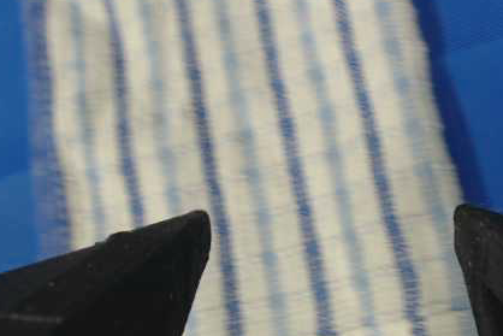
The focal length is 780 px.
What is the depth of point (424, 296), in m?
0.23
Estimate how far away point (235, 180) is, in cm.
24.9
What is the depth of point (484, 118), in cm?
24.1
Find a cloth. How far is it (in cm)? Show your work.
Position in the image: (228, 52)
Endpoints: (34, 164), (436, 111)
Size in pixels = sqrt((436 - 34)**2 + (164 - 111)**2) = 405 px
Actual size ~ 13.7 cm
Depth = focal length * actual size / size in pixels = 780 * 13.7 / 405 = 26.4 cm
